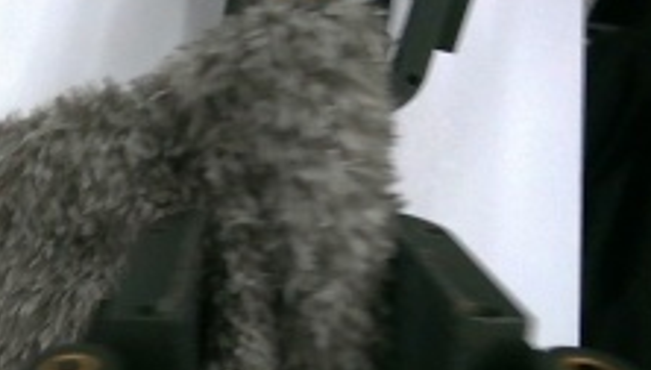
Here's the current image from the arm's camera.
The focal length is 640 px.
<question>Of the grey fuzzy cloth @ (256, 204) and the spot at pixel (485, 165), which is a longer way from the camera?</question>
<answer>The more distant is the spot at pixel (485, 165).</answer>
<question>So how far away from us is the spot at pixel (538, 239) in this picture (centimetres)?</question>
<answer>About 21.0 centimetres.</answer>
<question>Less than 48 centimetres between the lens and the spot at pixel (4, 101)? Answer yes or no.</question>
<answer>Yes.</answer>
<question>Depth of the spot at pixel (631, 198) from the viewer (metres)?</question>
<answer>Somewhere near 0.308 metres.</answer>
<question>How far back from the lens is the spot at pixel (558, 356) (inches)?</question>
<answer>Estimated at 2.9 inches.</answer>
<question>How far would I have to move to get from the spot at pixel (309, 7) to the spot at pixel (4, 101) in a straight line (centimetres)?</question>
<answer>That's roughly 13.1 centimetres.</answer>
